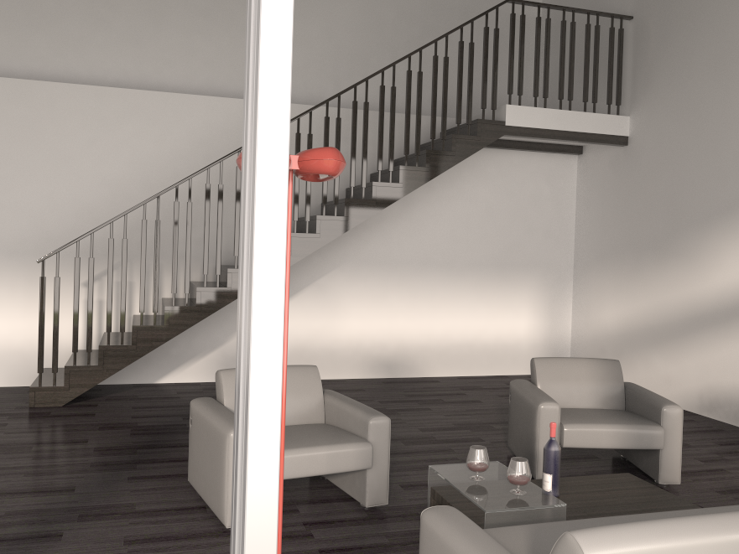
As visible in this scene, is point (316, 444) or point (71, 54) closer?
point (316, 444)

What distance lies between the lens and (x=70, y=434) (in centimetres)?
562

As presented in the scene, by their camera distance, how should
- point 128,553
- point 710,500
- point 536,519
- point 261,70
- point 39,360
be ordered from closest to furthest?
point 261,70 < point 536,519 < point 128,553 < point 710,500 < point 39,360

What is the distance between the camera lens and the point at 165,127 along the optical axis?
762cm

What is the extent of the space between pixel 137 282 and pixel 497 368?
166 inches

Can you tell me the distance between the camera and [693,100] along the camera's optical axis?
7.13 metres

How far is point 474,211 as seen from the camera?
867cm

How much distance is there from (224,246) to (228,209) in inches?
15.8

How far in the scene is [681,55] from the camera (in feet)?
23.9

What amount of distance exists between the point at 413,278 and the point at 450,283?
18.2 inches

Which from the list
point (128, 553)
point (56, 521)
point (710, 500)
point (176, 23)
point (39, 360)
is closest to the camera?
point (128, 553)

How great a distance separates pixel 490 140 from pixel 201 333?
361 cm

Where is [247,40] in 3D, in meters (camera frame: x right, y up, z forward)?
(-0.22, 0.42, 1.32)

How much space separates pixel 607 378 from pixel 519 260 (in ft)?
12.0

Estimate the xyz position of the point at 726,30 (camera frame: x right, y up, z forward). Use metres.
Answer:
(3.27, 2.26, 6.72)

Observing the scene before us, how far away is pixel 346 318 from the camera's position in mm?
8280

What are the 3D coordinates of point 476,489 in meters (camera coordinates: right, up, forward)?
(0.50, -1.00, 3.53)

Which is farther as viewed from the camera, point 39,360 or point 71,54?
point 71,54

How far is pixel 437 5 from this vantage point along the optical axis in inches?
373

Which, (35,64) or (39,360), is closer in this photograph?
(39,360)

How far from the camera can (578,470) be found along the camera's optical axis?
5.09m

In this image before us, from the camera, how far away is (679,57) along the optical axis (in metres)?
7.31

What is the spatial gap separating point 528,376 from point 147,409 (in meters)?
4.47
